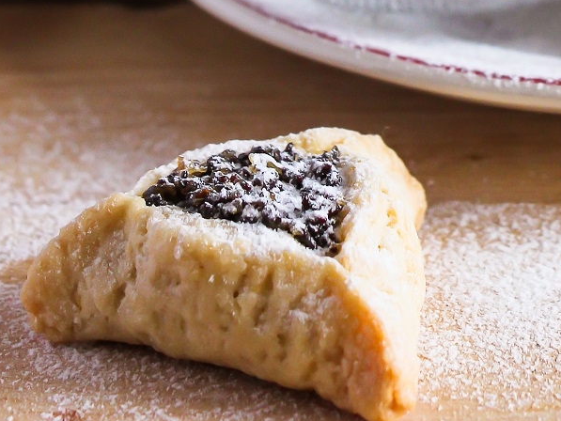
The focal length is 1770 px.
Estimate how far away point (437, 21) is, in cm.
35.9
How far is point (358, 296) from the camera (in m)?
0.27
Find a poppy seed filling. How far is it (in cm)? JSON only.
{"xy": [261, 192], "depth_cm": 28.1}
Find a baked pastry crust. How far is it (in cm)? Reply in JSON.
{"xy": [255, 282], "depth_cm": 27.3}
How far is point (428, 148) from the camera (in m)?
0.34
